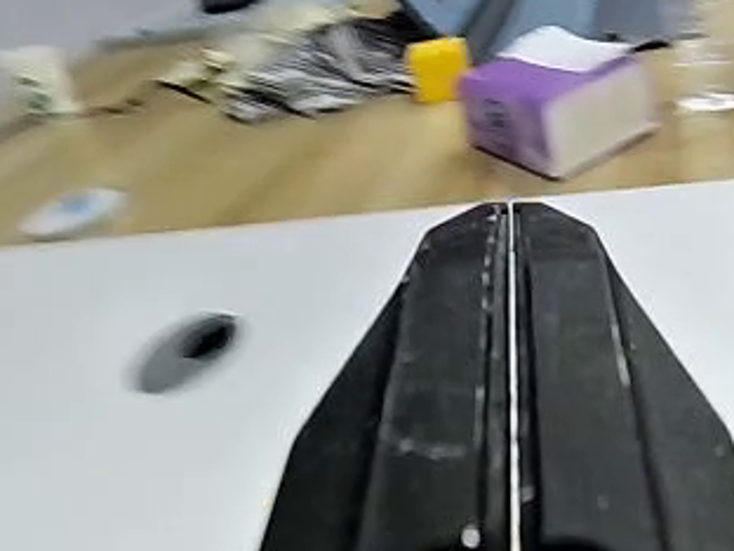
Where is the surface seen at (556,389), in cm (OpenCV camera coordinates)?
(1.7, 1.0, 6.3)

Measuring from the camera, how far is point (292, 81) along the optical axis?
752 millimetres

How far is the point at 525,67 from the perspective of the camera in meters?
0.511

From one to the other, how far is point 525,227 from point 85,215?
0.634m

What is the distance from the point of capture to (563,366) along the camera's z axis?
6.4cm

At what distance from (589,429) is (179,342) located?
379 mm

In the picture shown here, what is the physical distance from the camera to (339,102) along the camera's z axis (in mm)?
731

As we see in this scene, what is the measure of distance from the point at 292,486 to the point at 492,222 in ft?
0.126

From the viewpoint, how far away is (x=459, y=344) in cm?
6.8

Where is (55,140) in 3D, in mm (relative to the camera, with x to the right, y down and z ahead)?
(-345, -156, 872)

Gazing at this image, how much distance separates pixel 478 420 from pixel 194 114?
2.714 feet

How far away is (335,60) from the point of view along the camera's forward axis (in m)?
0.814

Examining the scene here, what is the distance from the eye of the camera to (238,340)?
40.6 centimetres

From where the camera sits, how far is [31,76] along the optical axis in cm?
100.5

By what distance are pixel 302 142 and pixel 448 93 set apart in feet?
0.480

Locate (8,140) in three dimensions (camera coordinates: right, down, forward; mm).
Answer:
(-413, -162, 915)

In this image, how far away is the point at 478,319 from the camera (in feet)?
0.233
